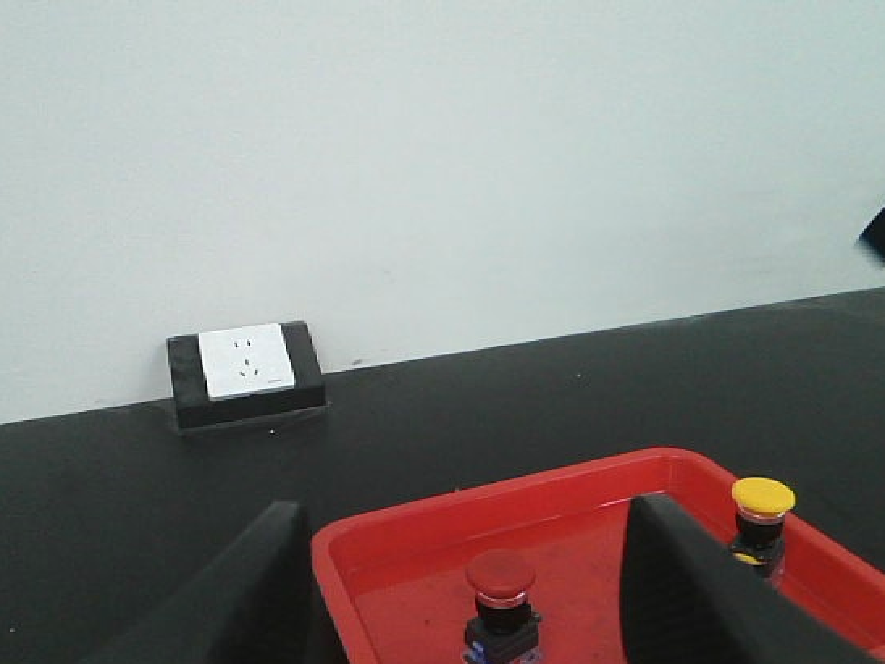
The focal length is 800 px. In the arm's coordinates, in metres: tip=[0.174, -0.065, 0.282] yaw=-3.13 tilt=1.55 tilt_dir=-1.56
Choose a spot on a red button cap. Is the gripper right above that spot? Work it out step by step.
Red button cap: pixel (499, 574)
Going straight down, the gripper lands: below the picture
Error right in the picture ≈ 0.021 m
Error up in the picture ≈ 0.257 m
Picture right, in the arm's axes = (cos(yaw), sin(yaw)) = (cos(-3.13), sin(-3.13)) = (-1.000, -0.012)
Picture up, in the arm's axes = (-sin(yaw), cos(yaw)) = (0.012, -1.000)
Move = error right × picture right + error up × picture up = 0.021 × (-1.000, -0.012) + 0.257 × (0.012, -1.000) = (-0.018, -0.257) m
Goal = tip + move = (0.174, -0.065) + (-0.018, -0.257) = (0.156, -0.322) m
Distance to move = √((-0.018)² + (-0.257)²) = 0.258 m
Lined up (within 0.02 m)? 0.258 ≥ 0.02, so no
